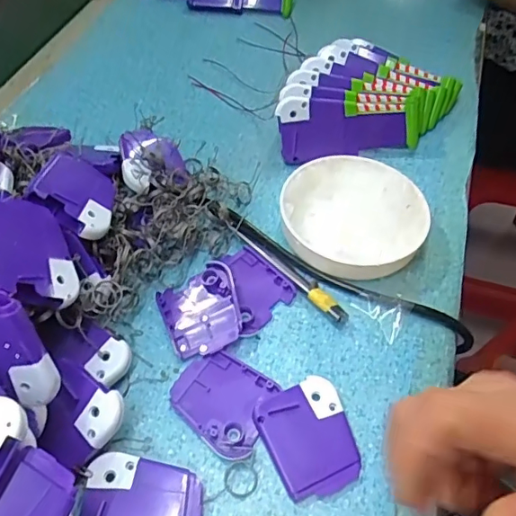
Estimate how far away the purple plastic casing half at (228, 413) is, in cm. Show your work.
Edge pixels: (172, 385), (258, 437)
Physical size: about 6.1 cm
Size in pixels = sqrt((258 - 172)^2 + (437 - 385)^2) = 100 px
Focal length: about 520 px
Depth = focal length * physical size / size in pixels = 520 * 6.1 / 100 = 31.7 cm
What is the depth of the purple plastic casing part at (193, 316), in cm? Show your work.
Edge pixels: (190, 279), (219, 350)
Physical size: about 5.1 cm
Size in pixels = sqrt((219 - 190)^2 + (350 - 279)^2) = 77 px
Depth = focal length * physical size / size in pixels = 520 * 5.1 / 77 = 34.4 cm
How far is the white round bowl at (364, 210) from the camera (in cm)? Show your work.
Edge pixels: (280, 215), (430, 215)
Physical size: about 11.2 cm
Size in pixels = 430 - 280 = 150 px
Depth = focal length * physical size / size in pixels = 520 * 11.2 / 150 = 38.8 cm
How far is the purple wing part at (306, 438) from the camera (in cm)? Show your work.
Edge pixels: (286, 389), (336, 492)
Physical size: about 6.7 cm
Size in pixels = sqrt((336 - 286)^2 + (492 - 389)^2) = 114 px
Depth = focal length * physical size / size in pixels = 520 * 6.7 / 114 = 30.6 cm
